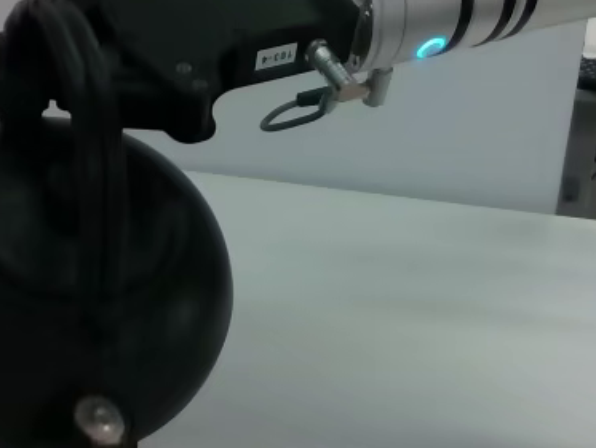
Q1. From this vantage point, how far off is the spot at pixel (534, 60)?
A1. 32.2 inches.

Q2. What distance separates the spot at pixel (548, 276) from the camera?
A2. 26.8 inches.

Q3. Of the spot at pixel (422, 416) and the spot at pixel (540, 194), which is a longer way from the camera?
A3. The spot at pixel (540, 194).

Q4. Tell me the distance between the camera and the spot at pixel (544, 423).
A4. 19.1 inches.

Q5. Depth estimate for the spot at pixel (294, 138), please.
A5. 34.8 inches.

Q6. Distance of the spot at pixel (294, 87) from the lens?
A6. 34.3 inches.

